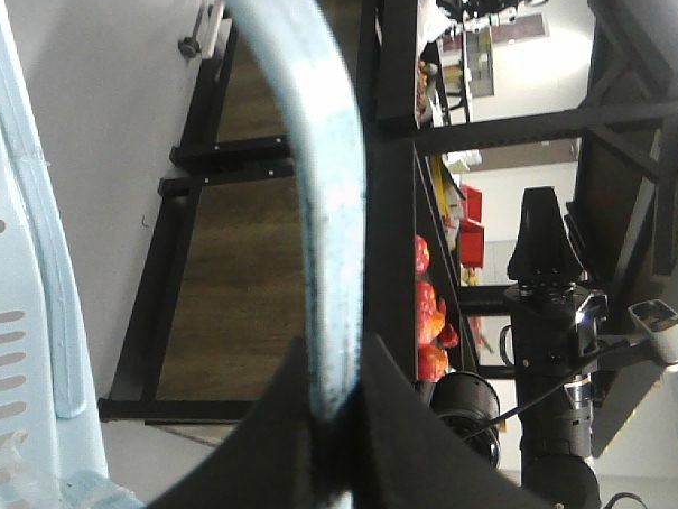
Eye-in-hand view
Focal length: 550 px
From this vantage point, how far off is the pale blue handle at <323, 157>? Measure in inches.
2.9 in
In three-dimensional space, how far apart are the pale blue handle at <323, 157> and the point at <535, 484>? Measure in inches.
17.2 in
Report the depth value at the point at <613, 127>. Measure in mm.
1095 mm
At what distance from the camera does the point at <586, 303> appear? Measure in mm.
422 mm
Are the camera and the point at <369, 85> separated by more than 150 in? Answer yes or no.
no
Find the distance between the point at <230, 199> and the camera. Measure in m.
1.531 m
